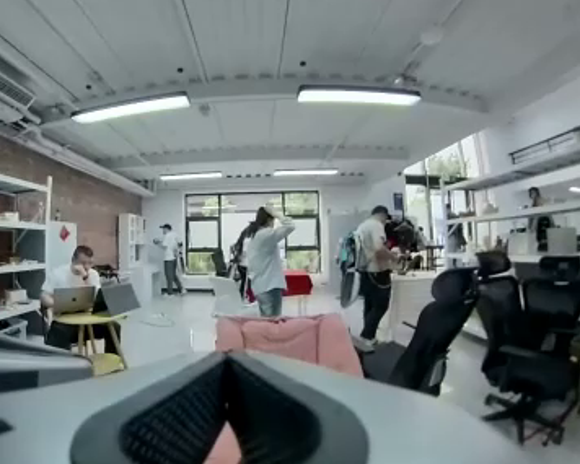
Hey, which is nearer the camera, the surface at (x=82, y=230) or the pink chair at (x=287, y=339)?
the pink chair at (x=287, y=339)
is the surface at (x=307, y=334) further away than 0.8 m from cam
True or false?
true
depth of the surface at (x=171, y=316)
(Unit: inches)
137.9 in
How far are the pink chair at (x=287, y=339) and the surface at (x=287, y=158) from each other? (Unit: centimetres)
349.0 cm
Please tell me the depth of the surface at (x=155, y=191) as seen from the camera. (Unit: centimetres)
475.8 cm
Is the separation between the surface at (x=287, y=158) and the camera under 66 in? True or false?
false
